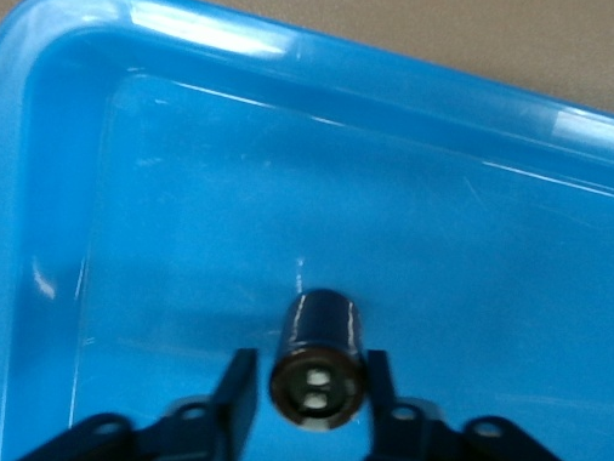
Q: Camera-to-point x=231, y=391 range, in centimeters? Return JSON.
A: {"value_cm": 13.6}
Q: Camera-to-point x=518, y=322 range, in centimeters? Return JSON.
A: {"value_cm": 18.3}
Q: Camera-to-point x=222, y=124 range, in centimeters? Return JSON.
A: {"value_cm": 16.3}
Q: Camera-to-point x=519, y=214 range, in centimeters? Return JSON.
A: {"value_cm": 17.0}
